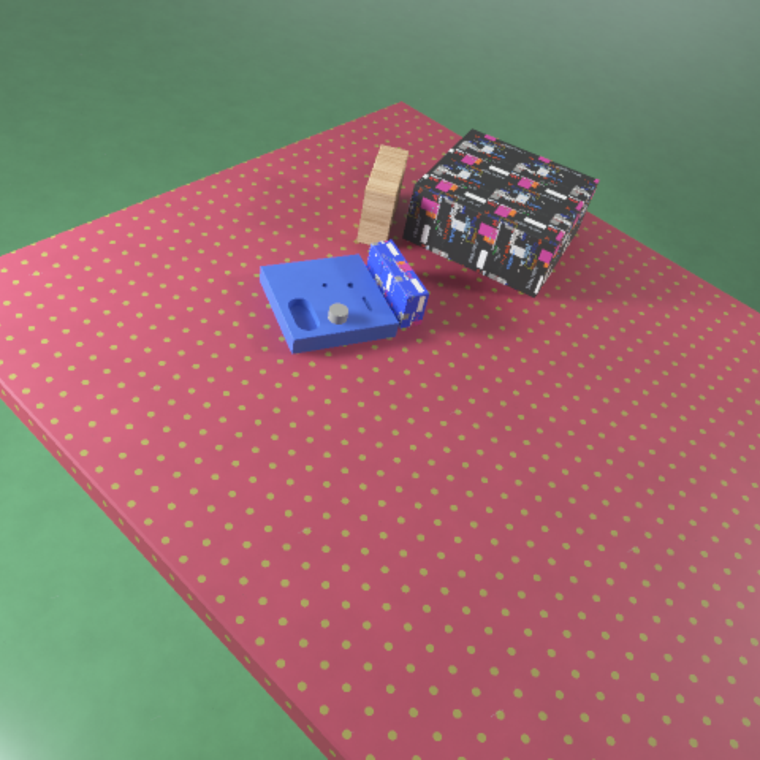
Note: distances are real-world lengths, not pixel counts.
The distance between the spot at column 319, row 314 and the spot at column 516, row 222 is 21.8 cm.
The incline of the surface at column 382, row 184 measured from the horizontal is 2 degrees.
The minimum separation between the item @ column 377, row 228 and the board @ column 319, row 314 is 4.0 cm.
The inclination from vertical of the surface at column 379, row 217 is 0 degrees.
